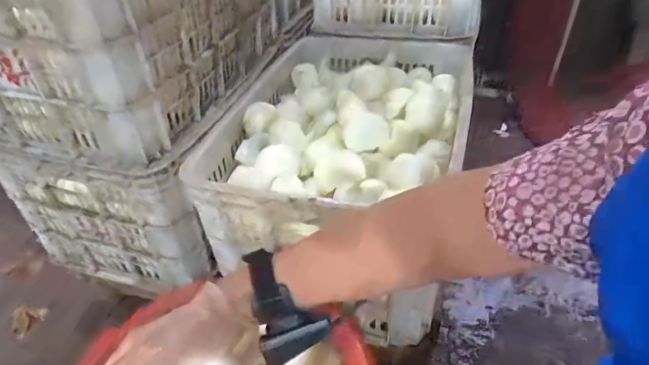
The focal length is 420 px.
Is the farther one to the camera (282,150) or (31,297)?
(31,297)

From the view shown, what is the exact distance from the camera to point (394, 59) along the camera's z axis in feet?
2.69

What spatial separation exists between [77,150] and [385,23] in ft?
1.81

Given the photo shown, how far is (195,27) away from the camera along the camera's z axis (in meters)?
0.57

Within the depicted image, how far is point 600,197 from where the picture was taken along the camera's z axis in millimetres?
213

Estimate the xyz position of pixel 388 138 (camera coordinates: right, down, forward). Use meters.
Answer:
(0.099, -0.068, 0.648)

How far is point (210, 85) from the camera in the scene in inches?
24.86

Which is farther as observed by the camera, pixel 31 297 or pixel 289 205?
pixel 31 297

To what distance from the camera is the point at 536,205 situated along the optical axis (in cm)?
24.5

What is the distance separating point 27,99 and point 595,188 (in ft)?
1.99

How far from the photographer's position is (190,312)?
360mm

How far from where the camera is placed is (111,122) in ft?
1.67

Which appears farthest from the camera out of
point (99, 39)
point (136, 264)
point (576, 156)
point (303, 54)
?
point (303, 54)

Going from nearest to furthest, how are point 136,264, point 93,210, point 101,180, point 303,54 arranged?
point 101,180 → point 93,210 → point 136,264 → point 303,54

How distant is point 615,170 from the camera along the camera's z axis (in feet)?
0.68

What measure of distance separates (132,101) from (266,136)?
0.669 feet

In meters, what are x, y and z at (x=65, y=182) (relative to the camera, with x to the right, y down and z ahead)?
(-0.380, 0.000, 0.610)

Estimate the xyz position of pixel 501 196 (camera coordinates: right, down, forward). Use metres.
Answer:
(0.115, 0.009, 0.272)

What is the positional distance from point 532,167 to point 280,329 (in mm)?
253

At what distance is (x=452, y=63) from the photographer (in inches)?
31.51

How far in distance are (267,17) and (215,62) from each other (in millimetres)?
160

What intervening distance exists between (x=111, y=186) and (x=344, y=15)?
1.750 feet

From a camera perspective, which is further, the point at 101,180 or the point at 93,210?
the point at 93,210
